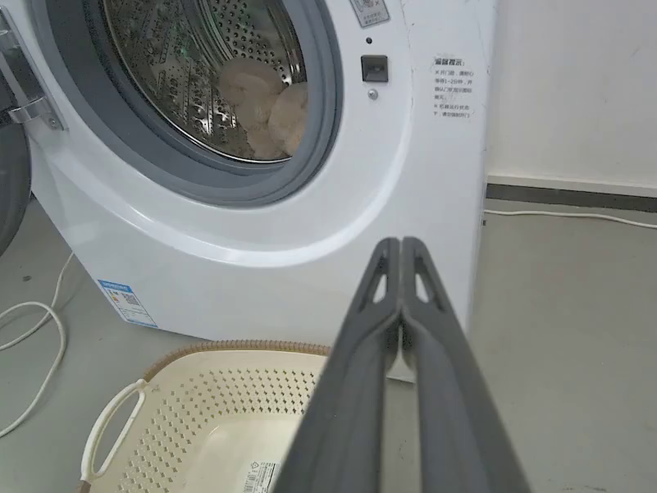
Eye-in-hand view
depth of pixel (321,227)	471 millimetres
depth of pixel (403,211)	388 millimetres
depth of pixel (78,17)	462 millimetres
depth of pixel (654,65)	626 millimetres
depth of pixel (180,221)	561 millimetres
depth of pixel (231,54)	688 millimetres
